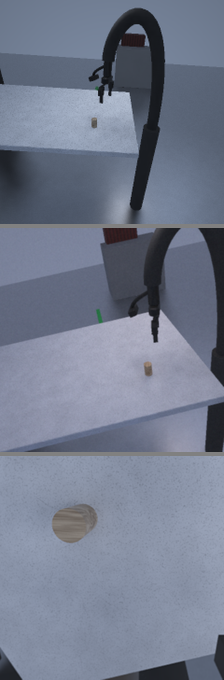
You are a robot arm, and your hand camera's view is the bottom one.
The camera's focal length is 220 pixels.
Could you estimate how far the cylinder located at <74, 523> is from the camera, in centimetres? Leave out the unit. 19.4
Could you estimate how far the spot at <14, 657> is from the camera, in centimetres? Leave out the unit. 33.1
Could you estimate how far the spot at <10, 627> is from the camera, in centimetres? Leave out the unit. 31.1
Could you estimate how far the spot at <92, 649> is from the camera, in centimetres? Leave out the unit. 30.6
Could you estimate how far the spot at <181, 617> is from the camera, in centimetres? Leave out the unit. 26.8
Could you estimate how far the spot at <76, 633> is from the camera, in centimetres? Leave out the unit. 30.0
